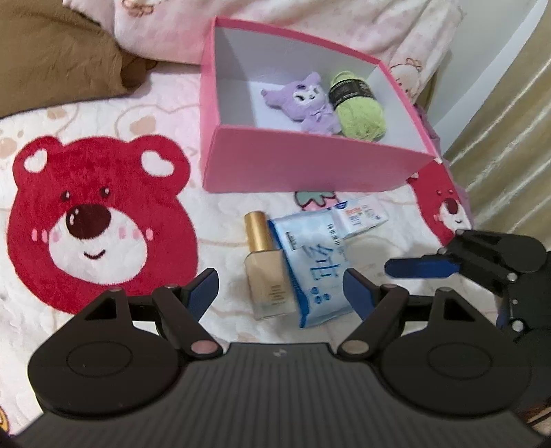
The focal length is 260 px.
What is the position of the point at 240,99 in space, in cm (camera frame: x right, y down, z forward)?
(-5.4, -17.1, 34.7)

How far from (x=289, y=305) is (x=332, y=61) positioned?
35.6 cm

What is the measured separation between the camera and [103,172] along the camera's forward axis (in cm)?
23.6

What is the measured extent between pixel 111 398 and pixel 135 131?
0.306m

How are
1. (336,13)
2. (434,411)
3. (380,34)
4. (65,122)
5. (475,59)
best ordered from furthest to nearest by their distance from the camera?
(475,59) → (380,34) → (336,13) → (65,122) → (434,411)

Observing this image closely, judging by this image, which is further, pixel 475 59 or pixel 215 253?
pixel 475 59

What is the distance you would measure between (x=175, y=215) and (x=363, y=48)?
1.275 feet

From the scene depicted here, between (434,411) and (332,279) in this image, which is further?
(332,279)

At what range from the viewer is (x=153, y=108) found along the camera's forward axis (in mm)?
291

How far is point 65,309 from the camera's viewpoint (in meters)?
0.166

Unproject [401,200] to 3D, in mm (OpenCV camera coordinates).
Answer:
(196, -28, 381)

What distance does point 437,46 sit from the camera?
367mm

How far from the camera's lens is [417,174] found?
0.425 meters

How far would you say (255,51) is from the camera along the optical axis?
31.6 cm

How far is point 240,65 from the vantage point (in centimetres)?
33.6

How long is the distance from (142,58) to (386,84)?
37.9 centimetres

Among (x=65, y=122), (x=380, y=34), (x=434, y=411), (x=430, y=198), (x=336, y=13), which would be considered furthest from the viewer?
(x=430, y=198)

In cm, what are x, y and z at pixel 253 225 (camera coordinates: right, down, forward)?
(-2.5, 0.8, 26.4)

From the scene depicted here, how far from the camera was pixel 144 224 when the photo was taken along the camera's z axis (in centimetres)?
23.4

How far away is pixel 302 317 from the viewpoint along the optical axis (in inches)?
9.67

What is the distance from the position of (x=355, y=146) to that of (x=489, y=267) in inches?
6.48

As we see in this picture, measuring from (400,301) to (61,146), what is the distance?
35.6 cm
